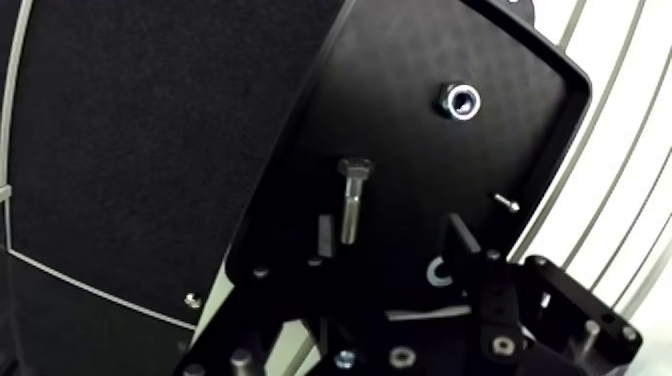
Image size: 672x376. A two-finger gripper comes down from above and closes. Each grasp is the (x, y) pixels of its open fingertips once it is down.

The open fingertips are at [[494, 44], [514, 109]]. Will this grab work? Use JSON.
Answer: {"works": false, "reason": "misses"}

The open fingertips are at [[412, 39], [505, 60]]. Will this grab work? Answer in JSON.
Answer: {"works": false, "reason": "misses"}

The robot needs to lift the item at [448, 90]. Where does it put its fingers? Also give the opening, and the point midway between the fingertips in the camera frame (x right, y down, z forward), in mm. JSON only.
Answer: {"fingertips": [[442, 139], [464, 64]], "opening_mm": 42, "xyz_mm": [70, -47, 190]}

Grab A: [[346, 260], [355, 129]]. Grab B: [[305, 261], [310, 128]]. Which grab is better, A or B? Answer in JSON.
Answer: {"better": "A", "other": "misses"}

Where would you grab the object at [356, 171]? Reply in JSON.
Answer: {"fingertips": [[320, 200], [378, 198]]}

